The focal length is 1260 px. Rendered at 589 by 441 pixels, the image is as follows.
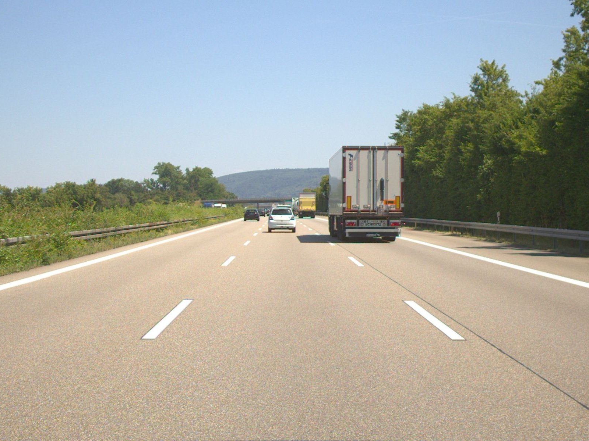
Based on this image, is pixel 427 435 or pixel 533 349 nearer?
pixel 427 435

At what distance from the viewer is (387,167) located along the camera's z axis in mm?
51906

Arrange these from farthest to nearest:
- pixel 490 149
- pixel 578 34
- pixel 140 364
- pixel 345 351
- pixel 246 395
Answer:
pixel 490 149, pixel 578 34, pixel 345 351, pixel 140 364, pixel 246 395

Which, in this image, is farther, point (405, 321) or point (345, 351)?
point (405, 321)

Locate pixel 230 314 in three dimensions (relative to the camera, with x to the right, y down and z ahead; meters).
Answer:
(-0.90, 1.30, 17.68)

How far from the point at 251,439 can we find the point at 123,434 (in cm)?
86

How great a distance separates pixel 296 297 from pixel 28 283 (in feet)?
20.0

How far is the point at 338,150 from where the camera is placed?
171ft

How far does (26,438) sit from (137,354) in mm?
4653

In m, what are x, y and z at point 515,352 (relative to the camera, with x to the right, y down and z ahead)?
(2.29, 1.36, 13.09)

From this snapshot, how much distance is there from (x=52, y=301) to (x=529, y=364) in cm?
980

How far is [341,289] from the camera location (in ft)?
75.2

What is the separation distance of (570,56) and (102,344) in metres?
46.2

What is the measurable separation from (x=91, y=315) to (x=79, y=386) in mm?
6880

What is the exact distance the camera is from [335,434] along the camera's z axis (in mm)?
8427

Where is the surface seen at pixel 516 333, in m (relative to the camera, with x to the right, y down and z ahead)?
(2.67, 1.35, 15.23)

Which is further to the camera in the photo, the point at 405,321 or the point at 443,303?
the point at 443,303

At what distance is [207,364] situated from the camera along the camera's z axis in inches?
474

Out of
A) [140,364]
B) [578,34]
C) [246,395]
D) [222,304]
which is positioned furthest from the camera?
[578,34]

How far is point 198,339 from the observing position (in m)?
14.4

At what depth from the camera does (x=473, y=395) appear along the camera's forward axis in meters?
10.2

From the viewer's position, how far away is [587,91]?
159ft

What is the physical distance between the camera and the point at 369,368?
11799mm
